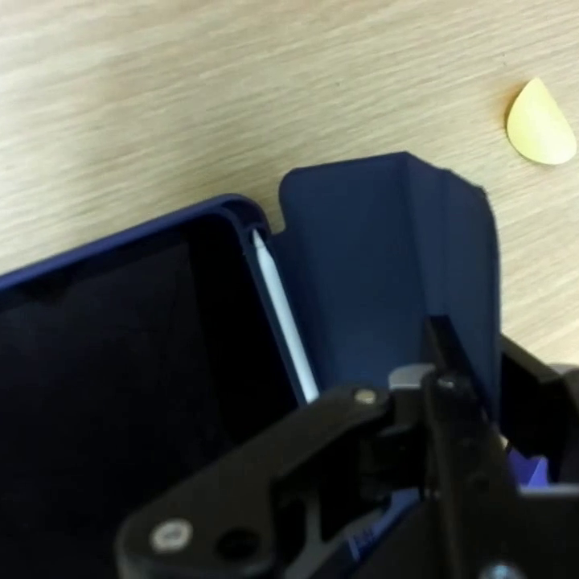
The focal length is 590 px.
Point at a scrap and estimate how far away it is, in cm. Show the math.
Location: (540, 126)
Endpoints: (510, 145), (562, 111)
Size in pixels = √((562 - 510)² + (145 - 111)²) = 62 px
True size ≈ 3.7 cm
Depth = focal length × true size / size in pixels = 590 × 3.7 / 62 = 35.2 cm
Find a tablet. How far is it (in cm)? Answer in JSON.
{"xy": [34, 418], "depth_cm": 25.2}
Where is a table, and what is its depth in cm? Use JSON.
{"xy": [153, 104], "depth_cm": 24.2}
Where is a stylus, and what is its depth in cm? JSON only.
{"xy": [285, 314], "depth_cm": 28.7}
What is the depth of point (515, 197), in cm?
34.7
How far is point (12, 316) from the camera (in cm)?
23.7
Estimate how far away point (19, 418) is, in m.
0.25
